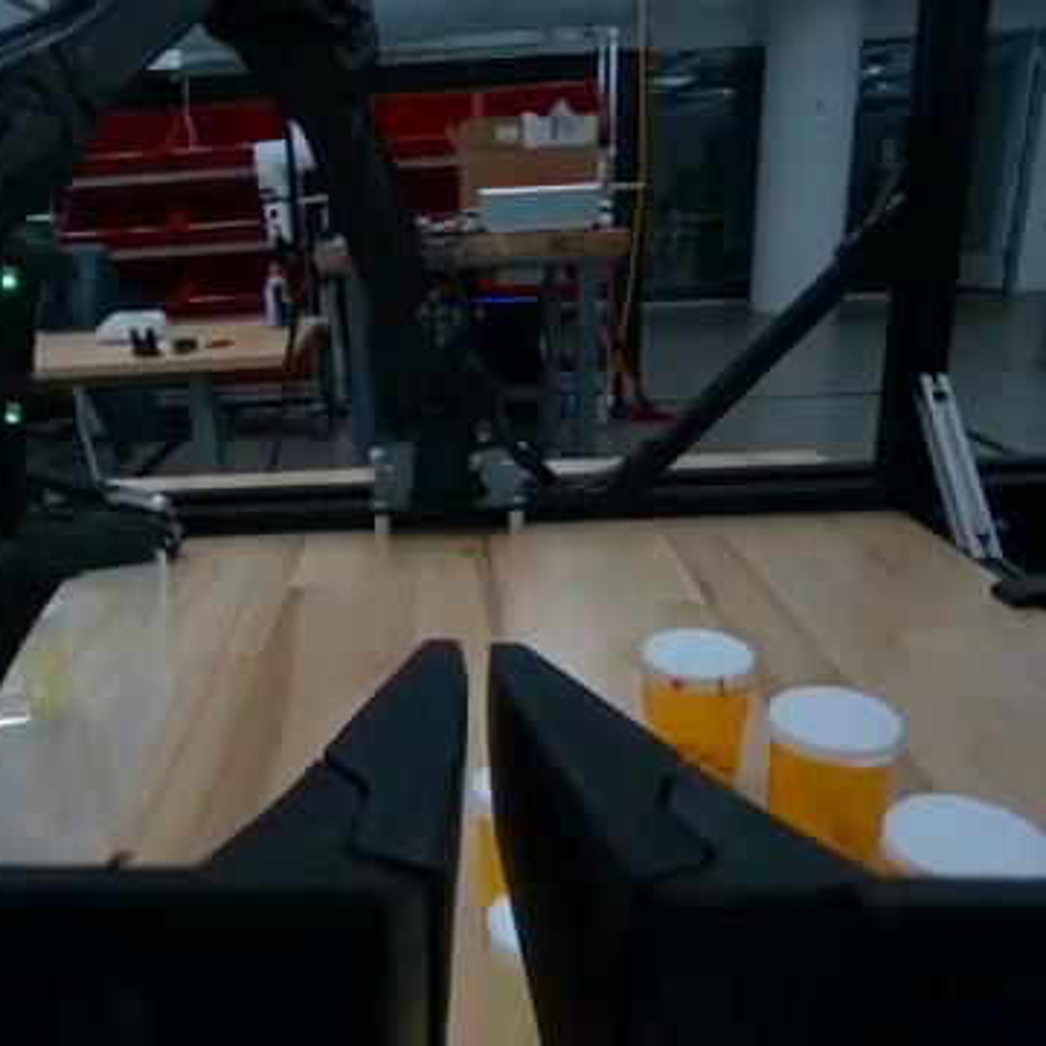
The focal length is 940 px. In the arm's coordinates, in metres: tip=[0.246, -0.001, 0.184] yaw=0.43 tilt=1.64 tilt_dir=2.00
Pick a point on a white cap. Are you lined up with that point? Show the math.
White cap: pixel (957, 838)
Going straight down, the gripper lands: below the image
Gap right in the image ≈ 0.151 m
Gap up in the image ≈ 0.147 m
Image right, in the arm's axes = (cos(yaw), sin(yaw)) = (cos(0.43), sin(0.43)) = (0.909, 0.417)
Image up, in the arm's axes = (-sin(yaw), cos(yaw)) = (-0.417, 0.909)
Move = gap right × image right + gap up × image up = 0.151 × (0.909, 0.417) + 0.147 × (-0.417, 0.909) = (0.076, 0.197) m
Target = tip + move = (0.246, -0.001) + (0.076, 0.197) = (0.322, 0.196) m
Length of the move = √(0.076² + 0.197²) = 0.211 m
Lined up (within 0.02 m)? 0.211 ≥ 0.02, so no
